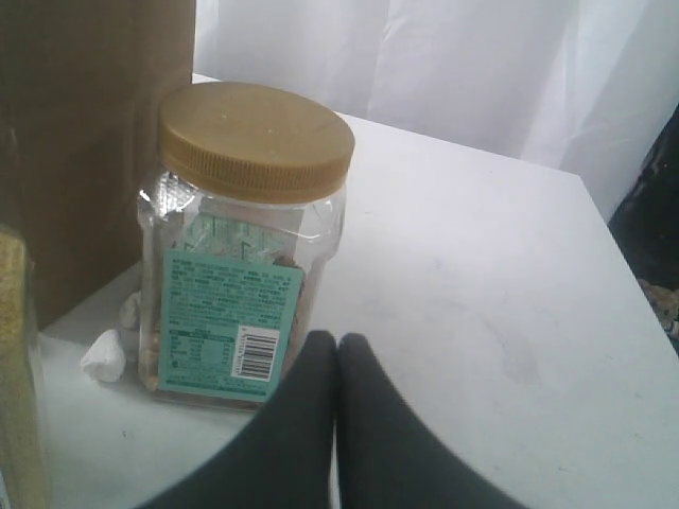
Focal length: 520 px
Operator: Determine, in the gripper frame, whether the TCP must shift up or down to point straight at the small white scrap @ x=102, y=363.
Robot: down
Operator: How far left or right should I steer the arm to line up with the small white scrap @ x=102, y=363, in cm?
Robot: left 12.8cm
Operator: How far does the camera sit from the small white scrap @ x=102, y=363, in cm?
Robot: 29.0cm
